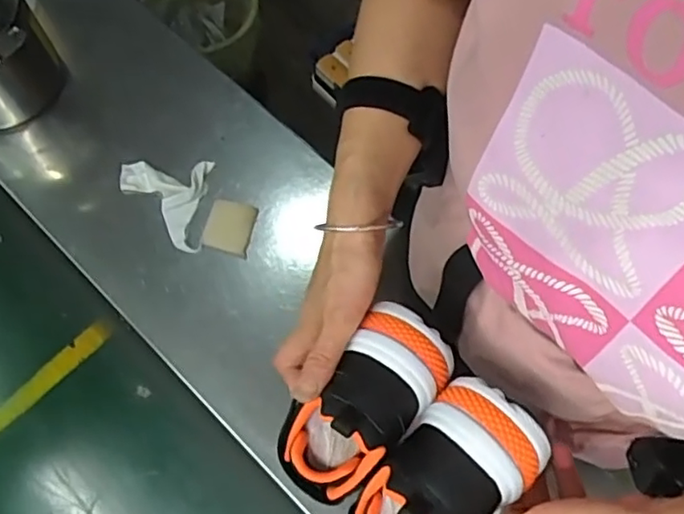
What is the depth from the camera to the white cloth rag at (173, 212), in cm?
64.6
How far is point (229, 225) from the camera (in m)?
0.634
